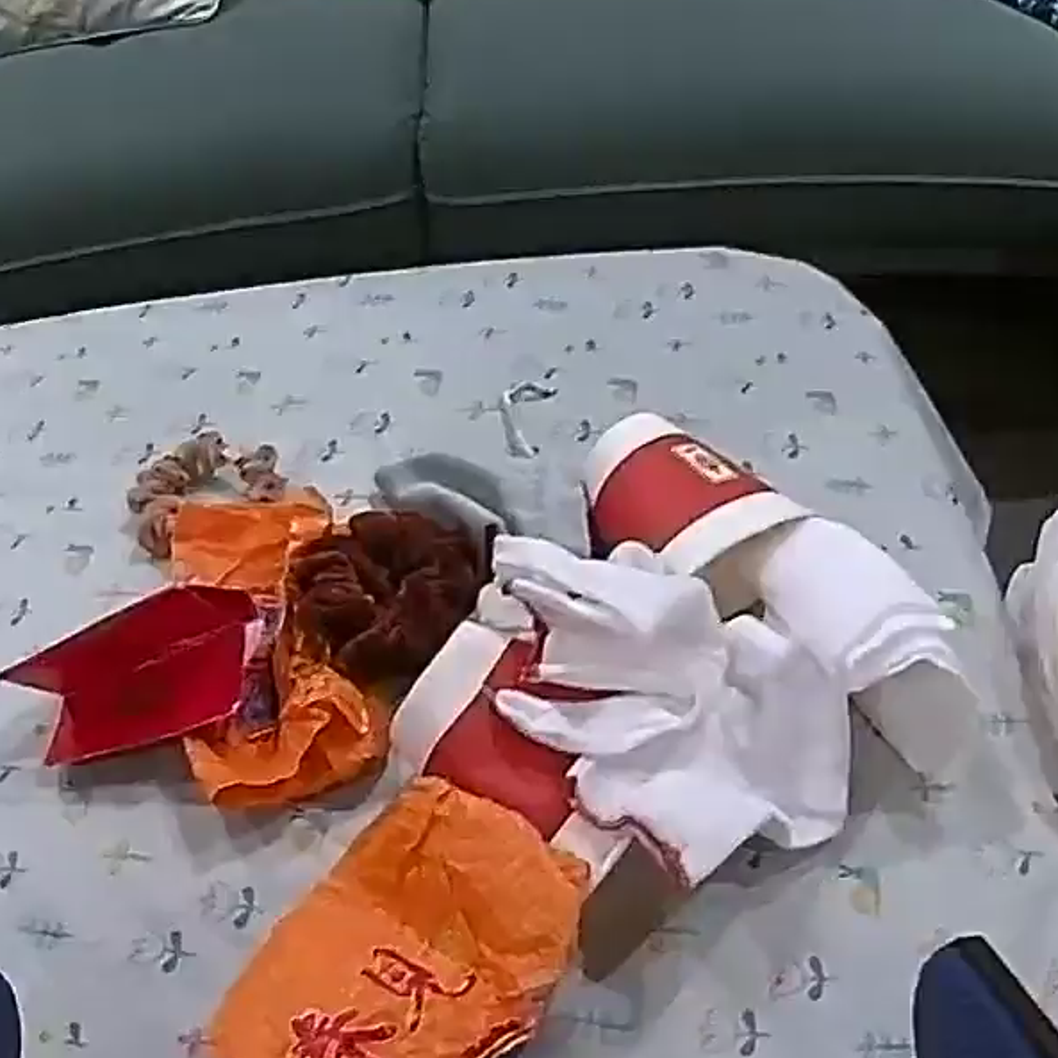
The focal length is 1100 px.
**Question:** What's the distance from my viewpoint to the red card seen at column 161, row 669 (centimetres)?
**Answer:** It's 42.3 centimetres away.

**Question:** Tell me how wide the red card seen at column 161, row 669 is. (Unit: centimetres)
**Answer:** About 5.3 centimetres across.

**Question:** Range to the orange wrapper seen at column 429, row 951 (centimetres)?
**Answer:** About 34.1 centimetres.

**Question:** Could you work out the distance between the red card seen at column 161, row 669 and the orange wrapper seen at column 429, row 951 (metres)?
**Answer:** It's about 0.161 metres.

